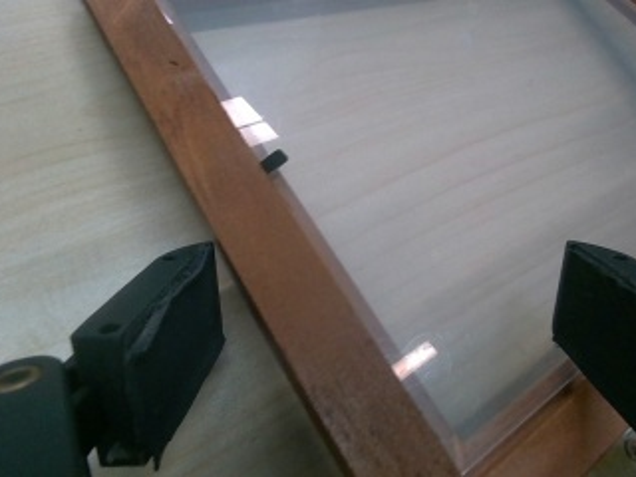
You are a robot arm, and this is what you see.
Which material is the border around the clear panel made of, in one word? Wood
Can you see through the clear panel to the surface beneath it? Yes, you can.
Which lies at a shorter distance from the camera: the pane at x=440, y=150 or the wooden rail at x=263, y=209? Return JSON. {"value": "wooden rail"}
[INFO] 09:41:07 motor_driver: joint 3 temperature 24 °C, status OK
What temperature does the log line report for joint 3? 24 °C
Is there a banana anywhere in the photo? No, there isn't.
